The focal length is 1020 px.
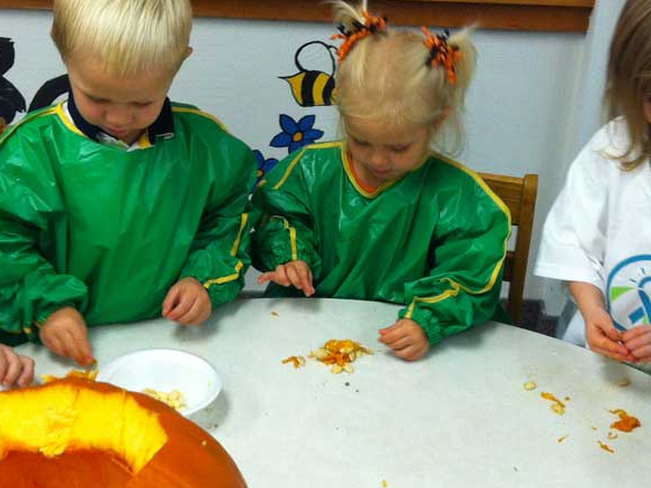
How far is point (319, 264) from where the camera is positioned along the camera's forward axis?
1770mm

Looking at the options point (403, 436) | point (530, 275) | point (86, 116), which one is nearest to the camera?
point (403, 436)

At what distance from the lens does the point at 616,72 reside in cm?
169

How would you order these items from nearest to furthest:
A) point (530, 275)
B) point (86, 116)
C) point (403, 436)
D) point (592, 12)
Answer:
point (403, 436) → point (86, 116) → point (592, 12) → point (530, 275)

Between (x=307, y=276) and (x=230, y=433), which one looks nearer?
(x=230, y=433)

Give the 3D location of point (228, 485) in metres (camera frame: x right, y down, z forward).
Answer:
(-0.09, 0.22, 0.95)

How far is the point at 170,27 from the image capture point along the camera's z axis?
4.91 ft

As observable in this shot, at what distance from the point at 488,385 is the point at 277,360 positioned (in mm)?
300

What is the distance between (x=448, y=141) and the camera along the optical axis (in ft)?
5.70

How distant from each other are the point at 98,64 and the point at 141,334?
0.39 metres

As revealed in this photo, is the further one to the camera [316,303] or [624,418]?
[316,303]

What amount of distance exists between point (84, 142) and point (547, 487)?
0.85 m

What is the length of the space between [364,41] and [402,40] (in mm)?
62

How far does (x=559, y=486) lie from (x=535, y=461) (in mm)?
51

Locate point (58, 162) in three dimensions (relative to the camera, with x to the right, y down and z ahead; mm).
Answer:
(-397, -121, 1568)

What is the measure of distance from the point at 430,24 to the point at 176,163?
1.13m

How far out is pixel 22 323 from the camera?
154 centimetres

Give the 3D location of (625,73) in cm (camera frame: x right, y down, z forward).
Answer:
(49, -28, 166)

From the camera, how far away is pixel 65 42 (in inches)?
59.5

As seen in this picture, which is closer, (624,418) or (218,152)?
(624,418)

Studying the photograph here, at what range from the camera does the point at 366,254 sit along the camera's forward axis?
1743 mm

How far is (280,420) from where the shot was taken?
4.35 feet

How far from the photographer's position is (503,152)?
9.11 feet
